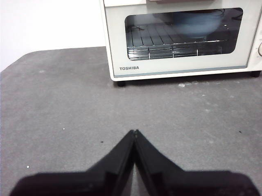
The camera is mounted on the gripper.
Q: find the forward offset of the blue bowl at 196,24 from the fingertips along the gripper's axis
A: ~11.1 in
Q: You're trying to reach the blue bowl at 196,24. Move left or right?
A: Right
